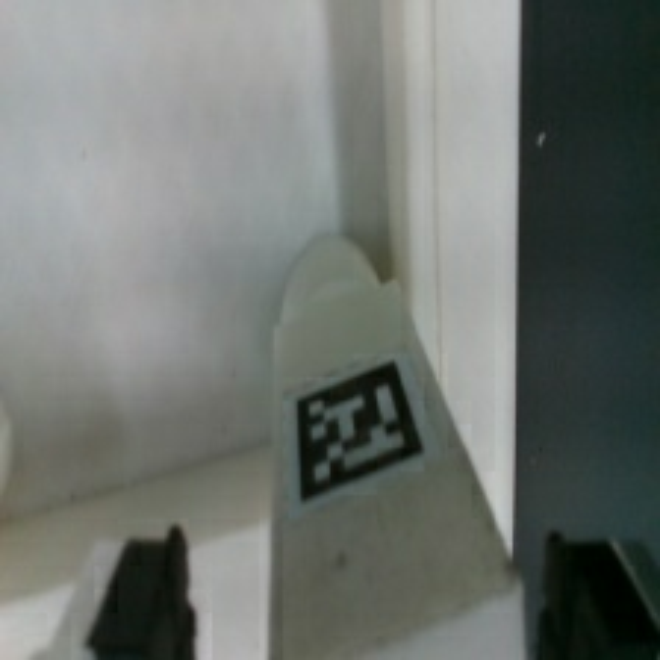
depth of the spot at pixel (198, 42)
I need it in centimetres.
12.3 cm or so.
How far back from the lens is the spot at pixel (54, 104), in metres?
I'd estimate 0.122 m.
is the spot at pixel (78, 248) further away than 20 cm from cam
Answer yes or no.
No
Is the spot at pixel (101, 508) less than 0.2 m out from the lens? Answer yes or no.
Yes
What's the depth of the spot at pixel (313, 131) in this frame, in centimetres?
It's 13.1 cm away.
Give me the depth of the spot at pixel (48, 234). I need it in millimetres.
Around 128 mm.
